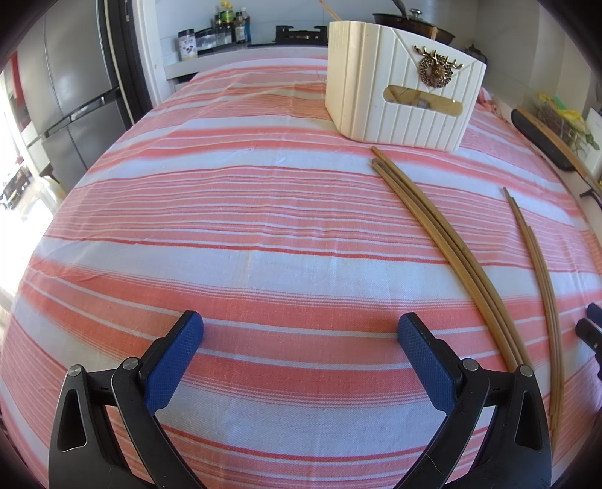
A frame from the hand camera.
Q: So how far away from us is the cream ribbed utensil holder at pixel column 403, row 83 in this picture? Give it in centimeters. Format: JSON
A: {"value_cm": 15.4}
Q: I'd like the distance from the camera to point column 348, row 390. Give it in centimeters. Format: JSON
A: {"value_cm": 8.9}
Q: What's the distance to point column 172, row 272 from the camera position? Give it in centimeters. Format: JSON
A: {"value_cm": 12.4}
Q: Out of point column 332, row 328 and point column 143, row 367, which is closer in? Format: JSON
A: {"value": "point column 143, row 367"}
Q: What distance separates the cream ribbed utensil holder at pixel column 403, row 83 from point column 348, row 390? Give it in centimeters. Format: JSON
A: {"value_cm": 23.3}
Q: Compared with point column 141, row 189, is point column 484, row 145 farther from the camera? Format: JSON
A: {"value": true}
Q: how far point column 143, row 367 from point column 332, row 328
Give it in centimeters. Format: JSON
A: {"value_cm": 8.6}
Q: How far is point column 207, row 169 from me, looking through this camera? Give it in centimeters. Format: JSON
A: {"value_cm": 18.1}
